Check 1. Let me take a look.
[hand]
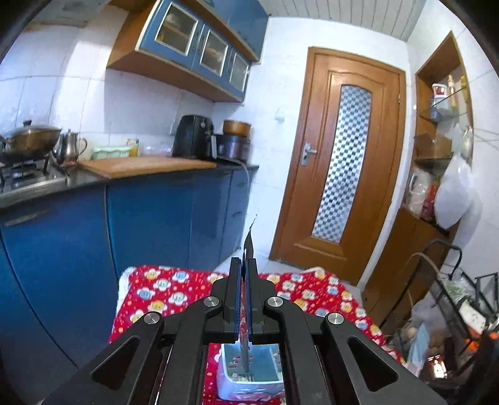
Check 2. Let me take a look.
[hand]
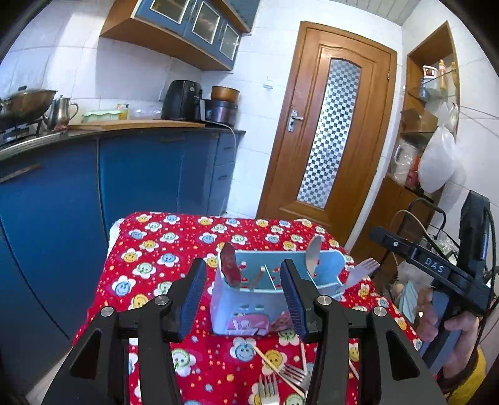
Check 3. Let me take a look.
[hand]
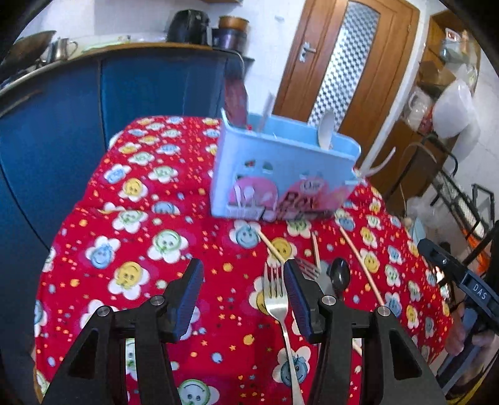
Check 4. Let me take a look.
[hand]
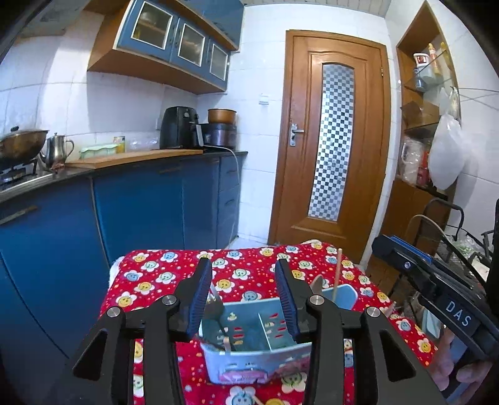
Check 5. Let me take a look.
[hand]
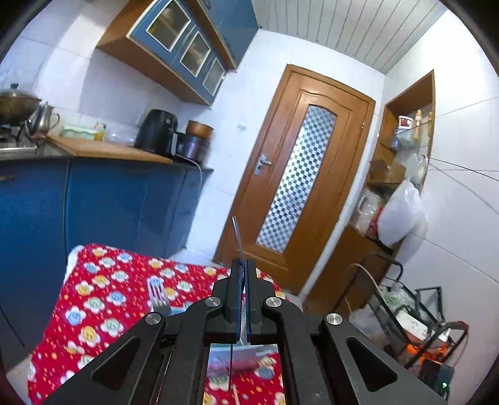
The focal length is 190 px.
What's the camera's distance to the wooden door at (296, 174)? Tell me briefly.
Around 1.50 metres.
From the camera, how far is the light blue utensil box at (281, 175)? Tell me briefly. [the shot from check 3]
Somewhere near 0.19 metres.
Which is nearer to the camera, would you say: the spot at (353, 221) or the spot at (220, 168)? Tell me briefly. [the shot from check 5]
Should be the spot at (353, 221).
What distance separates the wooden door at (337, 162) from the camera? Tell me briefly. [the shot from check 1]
Roughly 1.32 metres.
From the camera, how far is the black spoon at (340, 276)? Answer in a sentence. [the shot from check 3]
The black spoon at (340, 276) sits about 0.18 metres away.
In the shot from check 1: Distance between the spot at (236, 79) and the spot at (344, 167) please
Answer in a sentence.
It's about 1.08 metres.
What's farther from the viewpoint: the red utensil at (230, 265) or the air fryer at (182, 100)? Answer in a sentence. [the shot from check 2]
The air fryer, it's more distant.
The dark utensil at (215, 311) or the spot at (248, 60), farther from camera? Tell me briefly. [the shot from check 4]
Farther: the spot at (248, 60)
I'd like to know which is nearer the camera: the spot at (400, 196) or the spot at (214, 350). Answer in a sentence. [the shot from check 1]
The spot at (214, 350) is closer to the camera.
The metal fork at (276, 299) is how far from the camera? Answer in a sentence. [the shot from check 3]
The depth is 0.17 metres.
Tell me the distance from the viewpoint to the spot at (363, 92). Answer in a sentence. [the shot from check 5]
The depth is 1.25 metres.
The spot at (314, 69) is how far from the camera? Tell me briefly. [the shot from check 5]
About 1.29 metres.
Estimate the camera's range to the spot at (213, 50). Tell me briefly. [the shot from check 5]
Somewhere near 1.04 metres.
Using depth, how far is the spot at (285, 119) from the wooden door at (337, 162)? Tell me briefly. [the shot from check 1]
Looks like 0.53 metres.
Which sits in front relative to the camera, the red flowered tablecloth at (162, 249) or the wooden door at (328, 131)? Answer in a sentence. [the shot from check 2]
Pretty sure it's the red flowered tablecloth.
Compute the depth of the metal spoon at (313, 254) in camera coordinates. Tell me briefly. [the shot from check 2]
Close to 0.25 metres.
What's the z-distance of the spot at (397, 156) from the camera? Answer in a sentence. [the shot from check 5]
The camera is 1.08 metres from the spot at (397, 156).
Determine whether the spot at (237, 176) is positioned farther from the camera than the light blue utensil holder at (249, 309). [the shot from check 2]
Yes.
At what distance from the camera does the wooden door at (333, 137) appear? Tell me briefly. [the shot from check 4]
Estimated at 1.26 metres.
